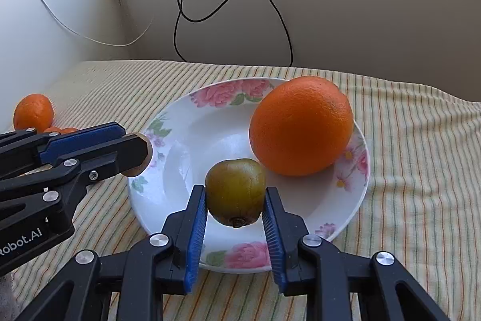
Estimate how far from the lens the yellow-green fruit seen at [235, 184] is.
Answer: 105 mm
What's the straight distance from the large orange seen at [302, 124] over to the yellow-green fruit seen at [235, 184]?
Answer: 58 mm
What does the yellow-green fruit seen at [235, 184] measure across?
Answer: 27 mm
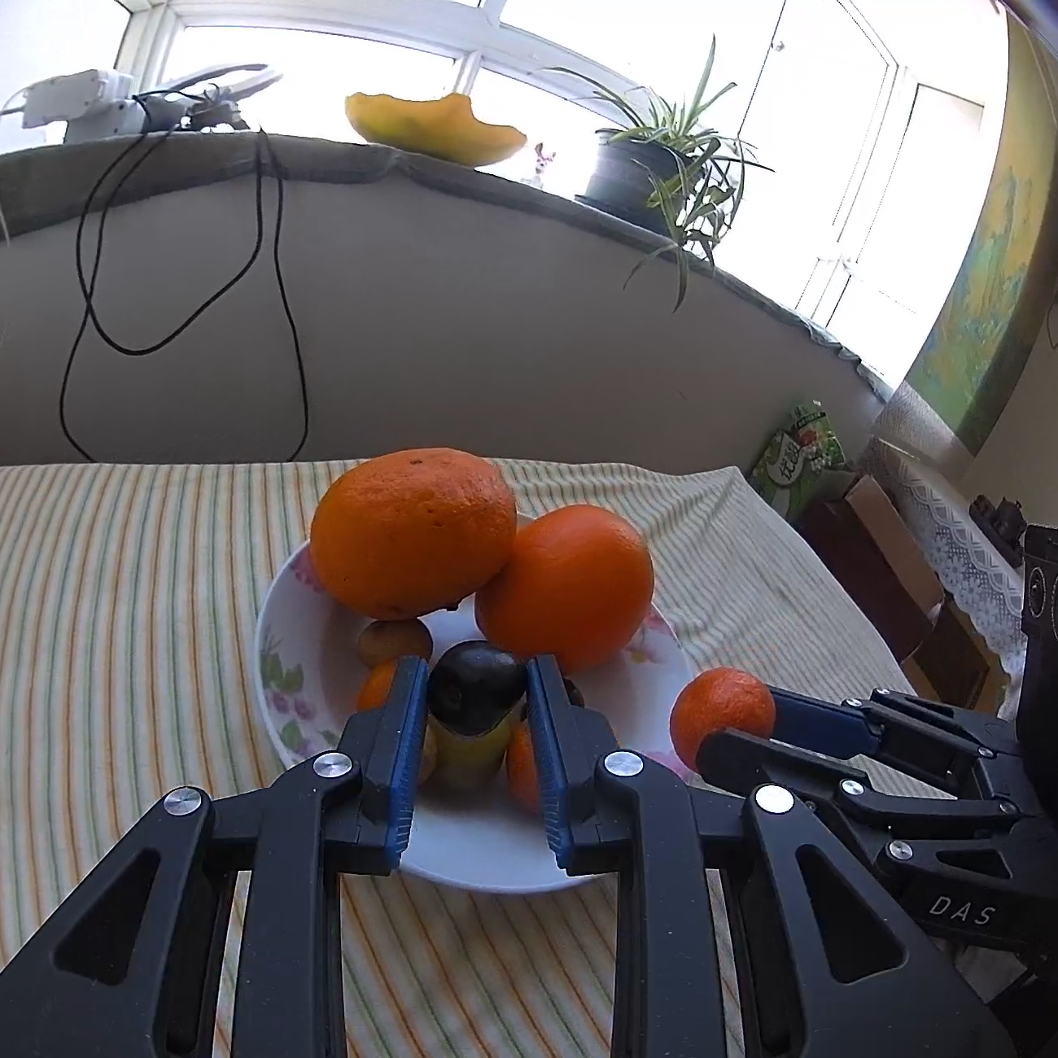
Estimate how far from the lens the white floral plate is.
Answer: 134 mm
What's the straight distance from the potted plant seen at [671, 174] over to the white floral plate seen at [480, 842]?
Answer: 532 mm
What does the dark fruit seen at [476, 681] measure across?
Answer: 23 mm
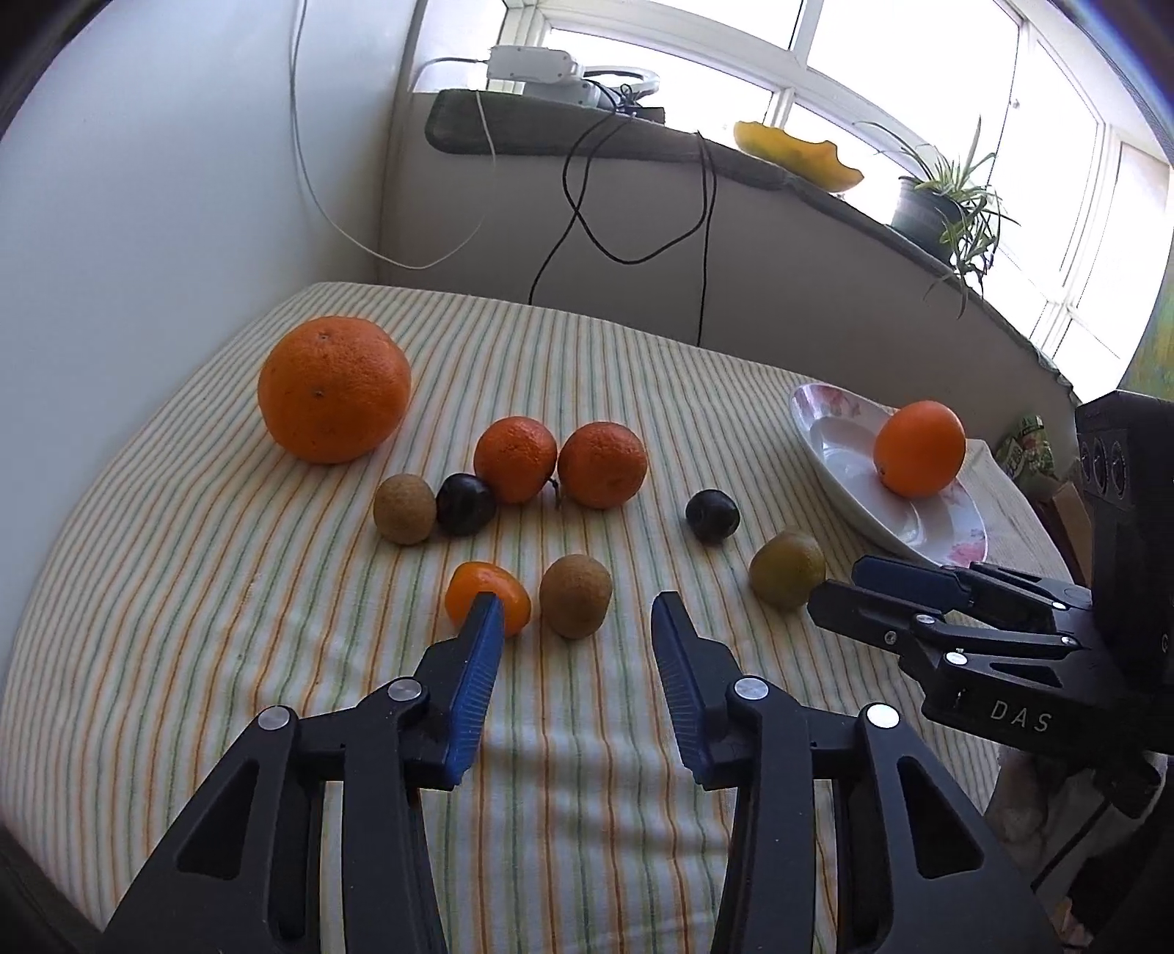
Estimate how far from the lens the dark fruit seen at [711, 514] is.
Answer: 189 mm
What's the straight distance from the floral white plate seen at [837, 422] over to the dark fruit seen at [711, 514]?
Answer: 174 mm
